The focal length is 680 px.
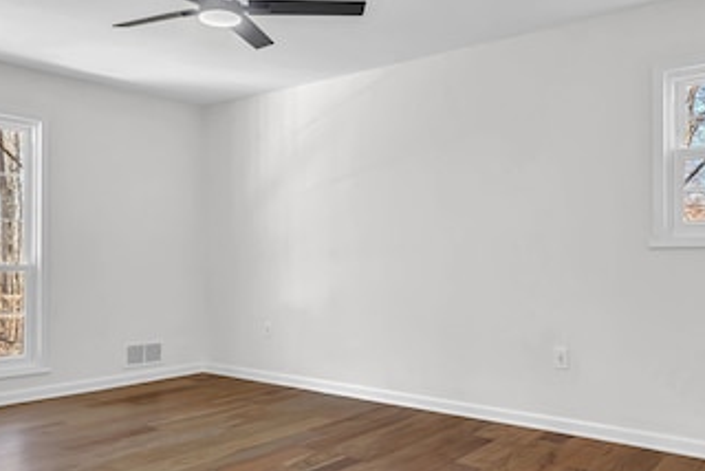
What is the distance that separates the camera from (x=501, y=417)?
4.19 metres

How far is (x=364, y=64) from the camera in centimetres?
487

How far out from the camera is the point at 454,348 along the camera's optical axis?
14.6ft

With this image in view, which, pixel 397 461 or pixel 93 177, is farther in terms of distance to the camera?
pixel 93 177

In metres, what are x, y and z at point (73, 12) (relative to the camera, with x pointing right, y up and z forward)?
(-1.56, 1.24, 3.79)

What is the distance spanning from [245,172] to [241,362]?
1.63 m

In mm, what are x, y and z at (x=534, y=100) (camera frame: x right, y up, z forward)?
(1083, 805, 4171)

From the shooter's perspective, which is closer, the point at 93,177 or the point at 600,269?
the point at 600,269

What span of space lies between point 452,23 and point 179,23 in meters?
1.59

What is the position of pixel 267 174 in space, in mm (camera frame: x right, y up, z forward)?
(-710, 495, 5634)

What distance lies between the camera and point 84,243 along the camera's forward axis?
520 centimetres

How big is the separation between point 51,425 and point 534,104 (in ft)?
11.6

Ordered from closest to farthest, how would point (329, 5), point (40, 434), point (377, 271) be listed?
point (329, 5), point (40, 434), point (377, 271)

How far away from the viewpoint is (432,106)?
4.62 m

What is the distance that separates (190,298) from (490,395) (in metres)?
2.91

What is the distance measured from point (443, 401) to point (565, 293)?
1.09 metres

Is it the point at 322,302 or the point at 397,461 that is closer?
the point at 397,461

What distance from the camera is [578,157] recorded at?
3985 mm

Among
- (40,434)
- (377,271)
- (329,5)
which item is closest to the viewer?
(329,5)

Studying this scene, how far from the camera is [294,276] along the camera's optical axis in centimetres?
542

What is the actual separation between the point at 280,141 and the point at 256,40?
7.36ft

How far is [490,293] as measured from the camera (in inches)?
169

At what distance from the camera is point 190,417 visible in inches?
169
